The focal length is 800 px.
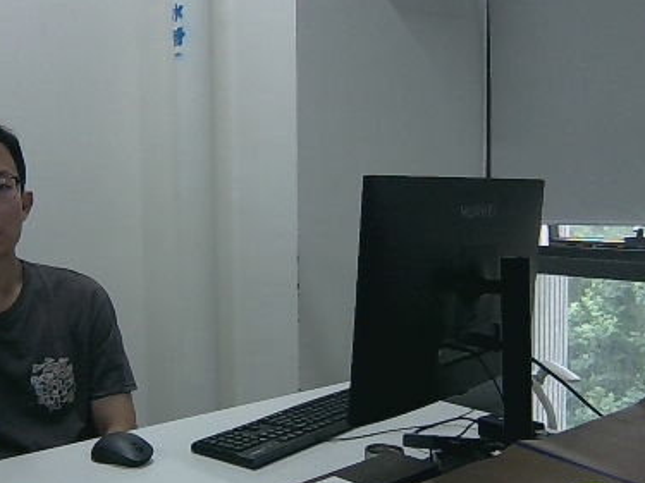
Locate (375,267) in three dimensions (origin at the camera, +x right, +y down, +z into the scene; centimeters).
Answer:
(6.4, 3.1, 97.2)

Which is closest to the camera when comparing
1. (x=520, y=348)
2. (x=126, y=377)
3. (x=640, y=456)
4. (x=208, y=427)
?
(x=640, y=456)

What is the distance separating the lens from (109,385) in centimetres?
152.6

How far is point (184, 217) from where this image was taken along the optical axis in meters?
2.566

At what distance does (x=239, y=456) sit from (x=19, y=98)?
1668 mm

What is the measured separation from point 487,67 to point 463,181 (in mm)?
1964

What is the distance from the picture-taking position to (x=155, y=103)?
2.703m

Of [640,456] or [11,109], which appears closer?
[640,456]

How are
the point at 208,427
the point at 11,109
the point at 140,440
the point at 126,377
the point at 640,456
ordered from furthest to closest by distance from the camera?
the point at 11,109
the point at 126,377
the point at 208,427
the point at 140,440
the point at 640,456

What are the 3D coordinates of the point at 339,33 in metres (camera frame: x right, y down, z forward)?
(0.052, -0.638, 2.469)

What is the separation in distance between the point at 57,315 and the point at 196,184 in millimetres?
1117

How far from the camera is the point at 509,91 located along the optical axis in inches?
115.01

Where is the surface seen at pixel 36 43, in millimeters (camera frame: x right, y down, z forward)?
(-896, -621, 2483)

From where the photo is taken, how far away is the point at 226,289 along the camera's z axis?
2589 mm

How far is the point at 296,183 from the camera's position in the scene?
2.359 meters

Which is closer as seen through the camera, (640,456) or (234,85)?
(640,456)

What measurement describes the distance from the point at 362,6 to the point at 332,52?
0.204 m

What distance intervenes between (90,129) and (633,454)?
209.2 cm

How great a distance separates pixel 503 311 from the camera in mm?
1135

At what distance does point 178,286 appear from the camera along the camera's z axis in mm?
2625

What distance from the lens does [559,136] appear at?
9.177ft

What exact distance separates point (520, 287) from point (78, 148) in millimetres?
1852

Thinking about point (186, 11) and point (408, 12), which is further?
point (408, 12)
